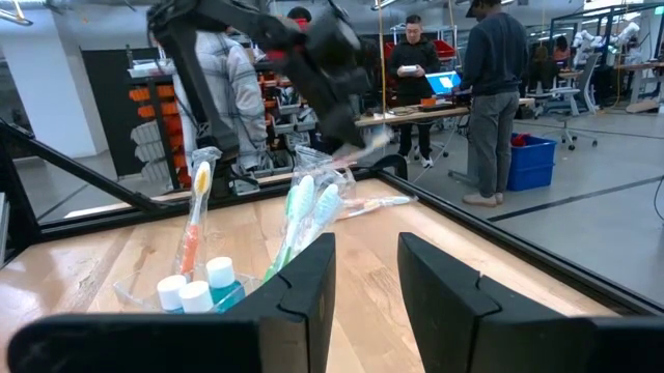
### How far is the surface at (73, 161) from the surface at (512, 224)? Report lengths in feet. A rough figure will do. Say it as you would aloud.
Eight feet

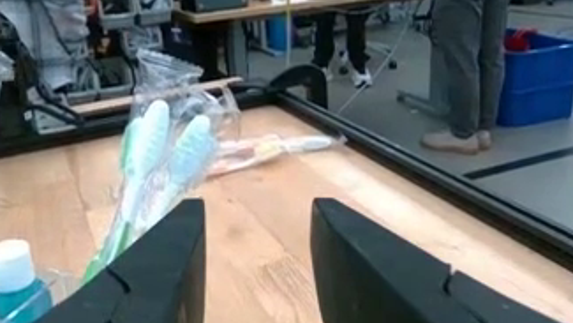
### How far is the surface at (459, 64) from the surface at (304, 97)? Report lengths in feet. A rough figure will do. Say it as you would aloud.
Six feet

